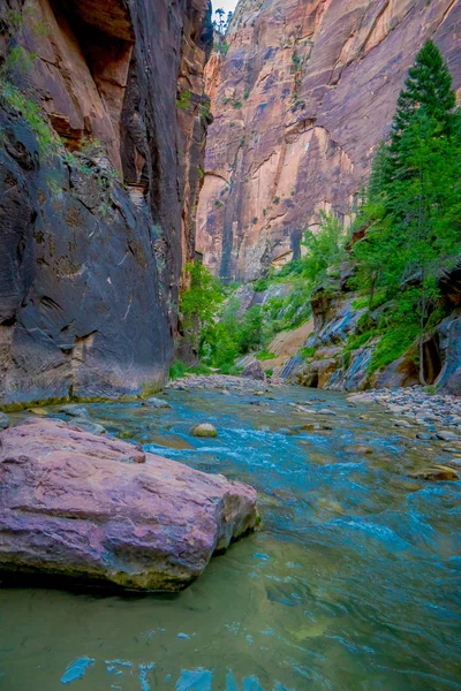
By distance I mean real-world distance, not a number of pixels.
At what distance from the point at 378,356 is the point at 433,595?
41.8ft

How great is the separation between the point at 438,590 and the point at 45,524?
5.95 feet

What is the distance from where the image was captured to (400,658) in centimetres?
133

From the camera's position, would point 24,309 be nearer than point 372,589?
No

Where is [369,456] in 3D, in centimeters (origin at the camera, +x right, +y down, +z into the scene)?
(151, 121, 414)

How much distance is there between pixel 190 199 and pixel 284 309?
22.5 metres

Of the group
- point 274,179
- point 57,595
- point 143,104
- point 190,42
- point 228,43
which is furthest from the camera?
point 228,43

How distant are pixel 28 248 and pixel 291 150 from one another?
176ft

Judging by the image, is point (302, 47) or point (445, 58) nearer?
point (445, 58)

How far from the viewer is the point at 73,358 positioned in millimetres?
6082

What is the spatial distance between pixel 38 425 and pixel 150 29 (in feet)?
45.0

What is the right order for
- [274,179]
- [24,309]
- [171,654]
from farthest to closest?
[274,179] → [24,309] → [171,654]

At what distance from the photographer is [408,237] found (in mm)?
12430

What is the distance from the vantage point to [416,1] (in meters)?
38.9

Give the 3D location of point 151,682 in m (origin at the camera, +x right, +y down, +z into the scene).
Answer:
(-0.22, 0.95, 1.07)

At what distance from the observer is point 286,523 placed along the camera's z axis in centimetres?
243

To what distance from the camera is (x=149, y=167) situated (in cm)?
1203

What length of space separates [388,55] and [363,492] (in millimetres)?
52100

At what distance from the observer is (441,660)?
4.39ft

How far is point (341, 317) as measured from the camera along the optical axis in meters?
19.7

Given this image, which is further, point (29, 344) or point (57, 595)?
point (29, 344)

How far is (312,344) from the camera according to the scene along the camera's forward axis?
21.6m

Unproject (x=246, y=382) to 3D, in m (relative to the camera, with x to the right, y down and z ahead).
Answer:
(0.70, 1.69, 17.17)
